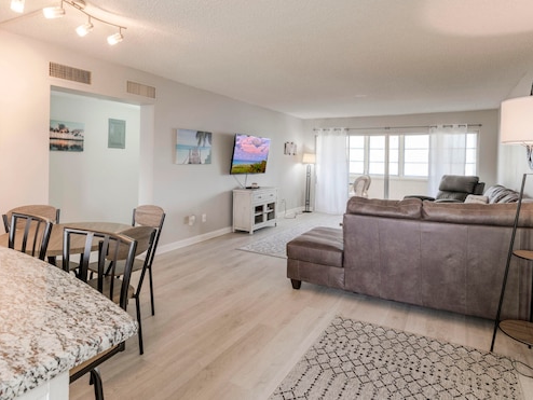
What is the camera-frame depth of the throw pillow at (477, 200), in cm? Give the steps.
Opposite edges: (465, 198), (488, 200)
True size parallel to the image plane ≈ 30.1 cm
Apparent size = √((488 − 465)² + (200 − 198)²) = 23 px
Focal length ≈ 350 px
Distance from the camera = focal length × true size / apparent size = 350 × 30.1 / 23 = 458.0 cm
